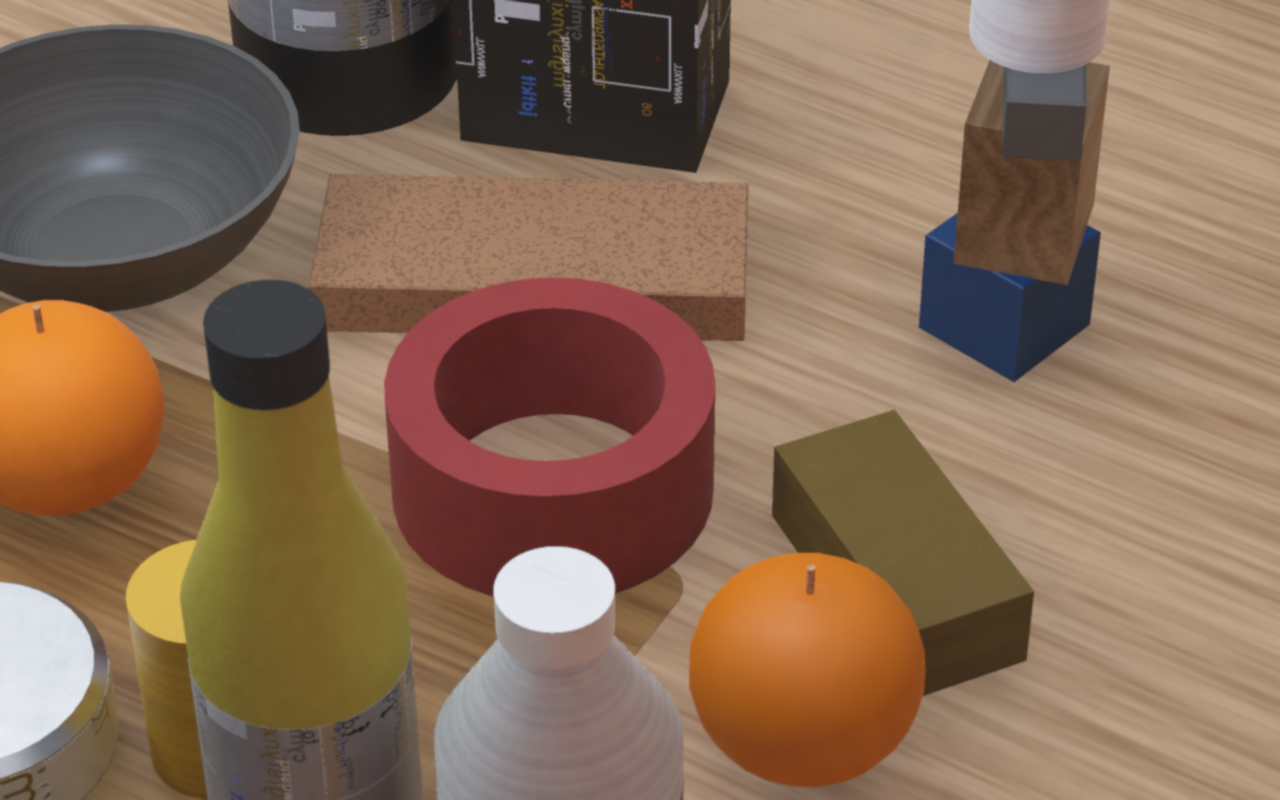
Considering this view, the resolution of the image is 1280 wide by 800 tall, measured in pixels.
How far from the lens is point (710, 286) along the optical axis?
1111 mm

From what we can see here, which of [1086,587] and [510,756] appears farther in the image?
[1086,587]

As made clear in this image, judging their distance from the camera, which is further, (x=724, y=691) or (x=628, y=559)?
(x=628, y=559)

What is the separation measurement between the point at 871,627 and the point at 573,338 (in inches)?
7.40

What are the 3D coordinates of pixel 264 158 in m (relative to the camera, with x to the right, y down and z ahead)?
(-0.138, -0.089, 1.157)

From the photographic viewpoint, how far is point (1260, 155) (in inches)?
47.35

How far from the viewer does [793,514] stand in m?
1.035

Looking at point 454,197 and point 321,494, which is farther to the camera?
point 454,197

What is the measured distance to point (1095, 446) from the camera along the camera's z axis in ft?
3.543

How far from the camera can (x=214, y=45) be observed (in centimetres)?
117.1

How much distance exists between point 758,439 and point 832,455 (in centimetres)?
5.7

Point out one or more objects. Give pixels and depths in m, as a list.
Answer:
- block (907,541): 1.000 m

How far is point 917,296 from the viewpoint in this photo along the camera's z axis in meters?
1.140

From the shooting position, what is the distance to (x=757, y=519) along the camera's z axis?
1.053 meters

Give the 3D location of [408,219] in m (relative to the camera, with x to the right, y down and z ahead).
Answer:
(-0.084, -0.065, 1.140)

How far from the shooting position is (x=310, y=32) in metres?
1.183

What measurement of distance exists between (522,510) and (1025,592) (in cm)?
16.0

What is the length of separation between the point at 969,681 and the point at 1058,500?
0.298ft
